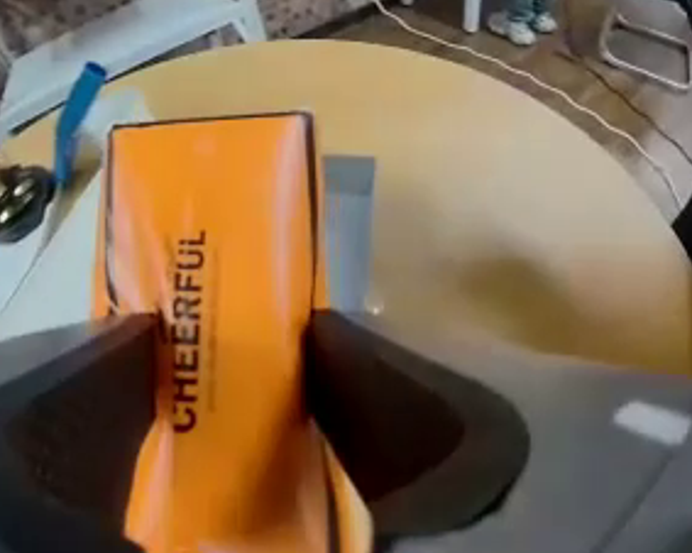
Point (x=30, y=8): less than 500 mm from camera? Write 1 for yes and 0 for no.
0
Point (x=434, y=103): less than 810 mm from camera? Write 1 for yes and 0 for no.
1
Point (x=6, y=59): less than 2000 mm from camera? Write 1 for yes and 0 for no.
1
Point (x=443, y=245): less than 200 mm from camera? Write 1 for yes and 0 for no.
0
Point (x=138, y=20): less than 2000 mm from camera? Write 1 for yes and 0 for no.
1
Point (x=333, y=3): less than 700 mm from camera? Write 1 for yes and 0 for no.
0
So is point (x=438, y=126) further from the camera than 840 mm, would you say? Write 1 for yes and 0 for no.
0
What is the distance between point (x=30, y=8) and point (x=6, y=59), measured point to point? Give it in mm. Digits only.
264
